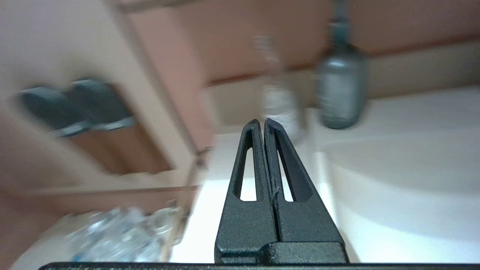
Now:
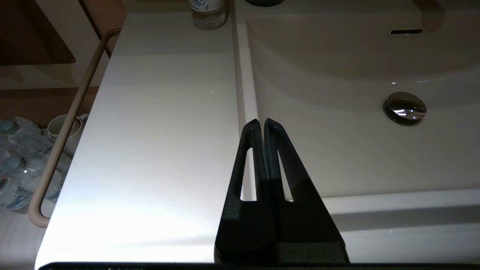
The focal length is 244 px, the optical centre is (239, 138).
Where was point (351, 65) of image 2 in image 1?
[453, 179]
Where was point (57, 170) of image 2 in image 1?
out of view
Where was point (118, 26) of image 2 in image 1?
[208, 145]
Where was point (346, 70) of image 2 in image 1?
[448, 185]
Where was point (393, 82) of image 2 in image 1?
out of view
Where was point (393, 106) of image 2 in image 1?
out of view
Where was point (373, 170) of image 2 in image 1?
out of view
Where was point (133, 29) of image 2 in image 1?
[220, 151]
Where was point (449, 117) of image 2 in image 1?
out of view
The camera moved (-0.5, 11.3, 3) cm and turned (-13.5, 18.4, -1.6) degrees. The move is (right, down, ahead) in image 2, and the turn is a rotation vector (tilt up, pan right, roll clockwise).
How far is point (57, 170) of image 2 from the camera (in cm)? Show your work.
Match in image 1: out of view, so can't triangulate
Depth ≈ 32.6 cm
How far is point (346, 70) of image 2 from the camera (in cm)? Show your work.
Match in image 1: (448, 185)
Lens distortion: small
Without the rotation = (448, 185) rotated by (13.5, -18.4, 1.6) degrees = (336, 127)
Disparity in y = 127 − 70 = 57 px
Pixels from centre = 127 − 138 = -11 px
Depth = (focal length × move down − pixels from centre × move ahead) / disparity = (244 × 11.3 − (-11) × 3) / 57 = (2757.2 − (-33)) / 57 = 2790.2 / 57 = 49.0 cm
